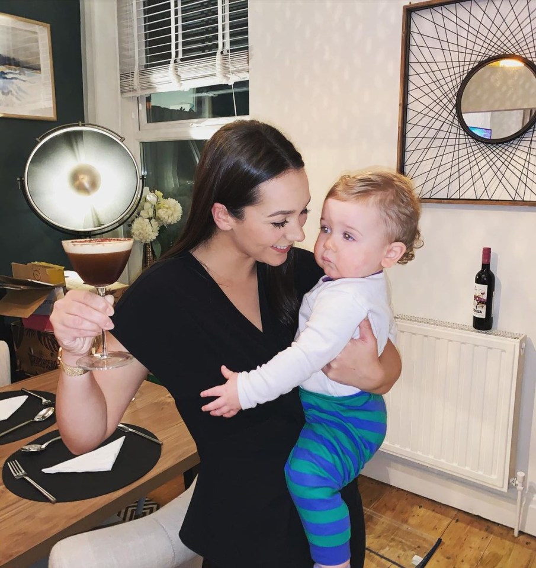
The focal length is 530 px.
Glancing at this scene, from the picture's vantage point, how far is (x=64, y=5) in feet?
10.3

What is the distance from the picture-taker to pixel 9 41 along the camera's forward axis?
2861 mm

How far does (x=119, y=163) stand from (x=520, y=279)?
201 cm

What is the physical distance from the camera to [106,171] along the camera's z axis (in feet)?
9.19

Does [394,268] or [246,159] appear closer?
[246,159]

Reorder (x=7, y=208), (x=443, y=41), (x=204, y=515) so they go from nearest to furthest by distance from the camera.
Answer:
(x=204, y=515), (x=443, y=41), (x=7, y=208)

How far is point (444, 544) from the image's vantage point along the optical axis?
2.12 m

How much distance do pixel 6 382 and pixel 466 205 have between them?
1.90 metres

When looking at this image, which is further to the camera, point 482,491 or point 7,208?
point 7,208

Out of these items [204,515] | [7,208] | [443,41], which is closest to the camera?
[204,515]

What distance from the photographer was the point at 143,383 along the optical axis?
1803 millimetres

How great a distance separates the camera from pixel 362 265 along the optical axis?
1.17 metres

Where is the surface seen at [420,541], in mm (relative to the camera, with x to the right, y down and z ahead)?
(615, 1035, 2137)

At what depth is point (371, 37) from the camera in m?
2.23

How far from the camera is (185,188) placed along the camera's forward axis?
3.27m

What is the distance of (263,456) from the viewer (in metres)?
1.06

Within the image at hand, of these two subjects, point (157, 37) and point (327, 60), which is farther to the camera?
point (157, 37)

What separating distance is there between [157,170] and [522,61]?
222 cm

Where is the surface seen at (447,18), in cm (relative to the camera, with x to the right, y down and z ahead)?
(68, -101, 203)

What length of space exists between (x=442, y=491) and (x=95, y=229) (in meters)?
2.12

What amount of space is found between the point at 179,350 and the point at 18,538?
478 millimetres

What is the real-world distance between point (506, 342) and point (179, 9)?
2507 mm

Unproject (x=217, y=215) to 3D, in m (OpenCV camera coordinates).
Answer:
(-0.11, -0.15, 1.13)
